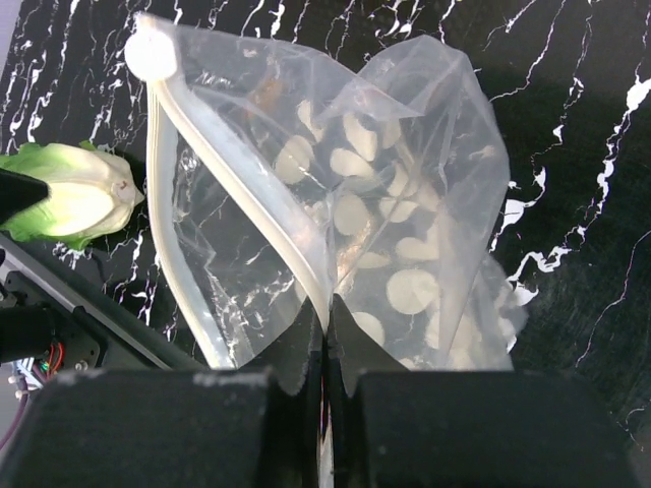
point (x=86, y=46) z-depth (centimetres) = 48.1
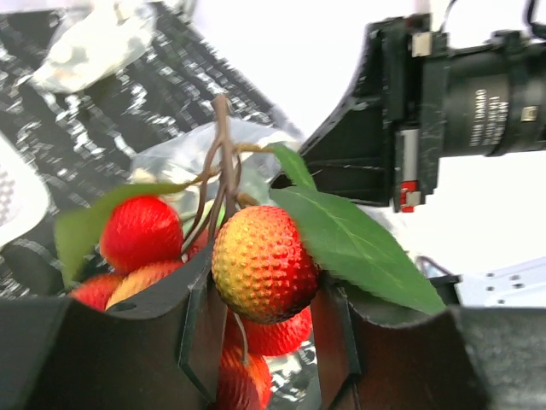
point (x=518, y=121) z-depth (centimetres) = 16.3
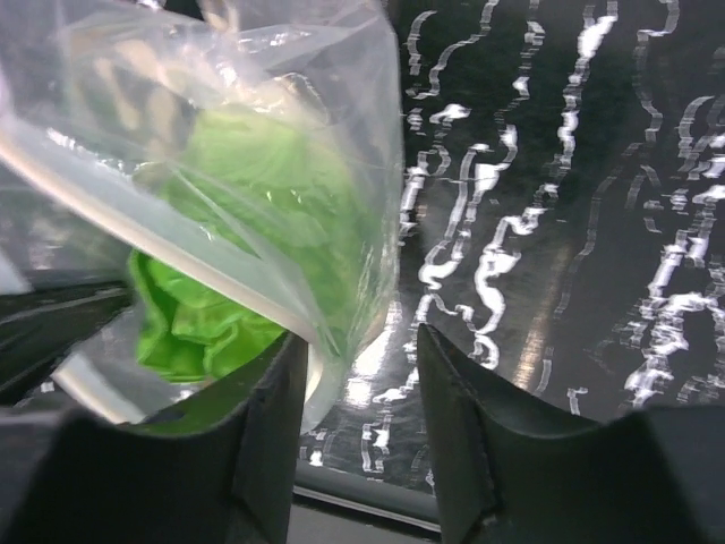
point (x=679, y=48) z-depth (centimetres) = 28.3
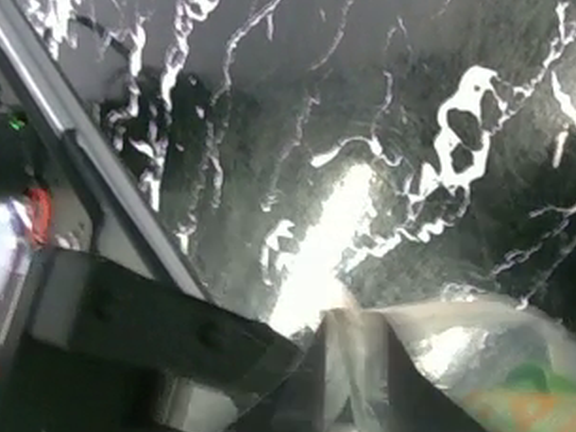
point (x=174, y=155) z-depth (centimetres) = 39.3
